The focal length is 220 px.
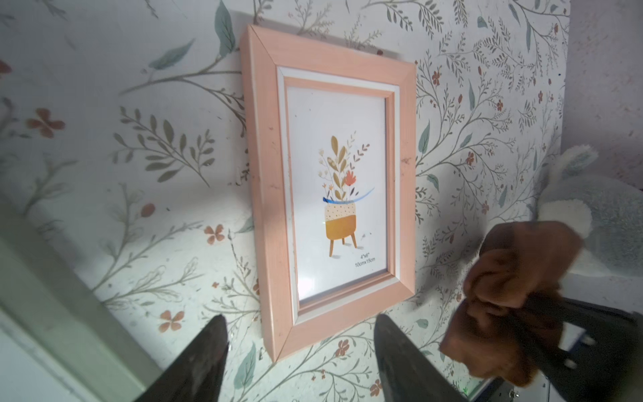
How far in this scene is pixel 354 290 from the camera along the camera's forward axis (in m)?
0.186

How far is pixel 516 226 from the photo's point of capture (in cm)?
22.0

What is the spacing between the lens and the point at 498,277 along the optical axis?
8.03 inches

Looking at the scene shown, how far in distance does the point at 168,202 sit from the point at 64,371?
0.085 m

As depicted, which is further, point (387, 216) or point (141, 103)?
point (387, 216)

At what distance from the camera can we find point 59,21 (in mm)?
101

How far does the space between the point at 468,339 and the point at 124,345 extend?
0.873 ft

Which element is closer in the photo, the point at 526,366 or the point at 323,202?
the point at 323,202

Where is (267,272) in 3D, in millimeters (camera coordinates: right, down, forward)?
(-27, 45, 147)

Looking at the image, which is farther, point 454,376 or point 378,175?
point 454,376

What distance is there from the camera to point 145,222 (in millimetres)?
123

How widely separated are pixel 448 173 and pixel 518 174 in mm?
179

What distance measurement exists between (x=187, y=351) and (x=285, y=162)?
0.104 m

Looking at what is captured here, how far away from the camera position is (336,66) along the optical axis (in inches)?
6.10

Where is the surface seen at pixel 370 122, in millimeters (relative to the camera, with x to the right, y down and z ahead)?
(49, -57, 179)

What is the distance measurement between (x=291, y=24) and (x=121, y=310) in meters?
0.192

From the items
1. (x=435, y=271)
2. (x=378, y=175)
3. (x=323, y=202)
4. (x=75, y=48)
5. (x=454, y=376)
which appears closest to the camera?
(x=75, y=48)

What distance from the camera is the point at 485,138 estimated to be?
0.938 ft

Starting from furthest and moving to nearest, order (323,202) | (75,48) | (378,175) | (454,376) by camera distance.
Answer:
(454,376) → (378,175) → (323,202) → (75,48)

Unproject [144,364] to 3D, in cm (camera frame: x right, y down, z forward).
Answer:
(-9.0, 8.5, 12.4)

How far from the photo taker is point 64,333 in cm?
10.2

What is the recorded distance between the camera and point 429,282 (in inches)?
10.24

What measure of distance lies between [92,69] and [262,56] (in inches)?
3.26
